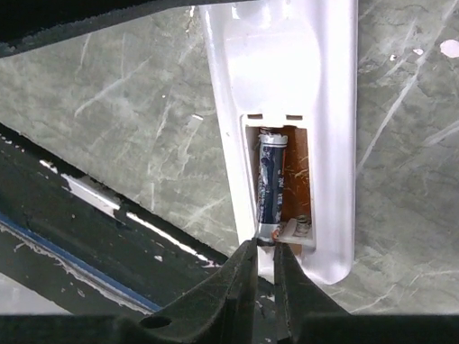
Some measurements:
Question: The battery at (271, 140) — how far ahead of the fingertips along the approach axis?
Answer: The fingertips would draw level with the battery at (271, 140) after a forward move of 0.015 m.

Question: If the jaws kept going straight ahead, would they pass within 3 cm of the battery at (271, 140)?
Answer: No.

